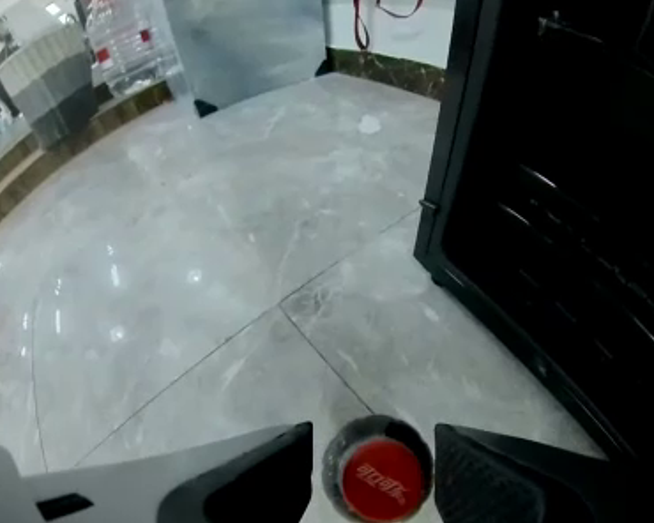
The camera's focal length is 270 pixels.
[request] depth from camera for the soda bottle at (x=384, y=479)
Answer in centimeters.
[reply] 8.3 cm
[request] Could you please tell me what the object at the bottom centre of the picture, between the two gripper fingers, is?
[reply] It is a bottle seen from above, with a red cap that has white lettering on it.
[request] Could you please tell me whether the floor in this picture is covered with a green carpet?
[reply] No, the floor is made of shiny, pale grey tiles.
[request] camera to the surface at (x=573, y=403) distance pls
Answer in centimeters.
[reply] 15.4 cm
[request] I'd like the distance from the camera to the surface at (x=235, y=371). Answer in centimeters.
[reply] 26.7 cm
[request] What's the depth of the surface at (x=359, y=156) in this frame (centimeters)?
[reply] 51.0 cm
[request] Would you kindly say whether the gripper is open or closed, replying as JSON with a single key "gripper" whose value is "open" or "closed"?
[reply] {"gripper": "open"}
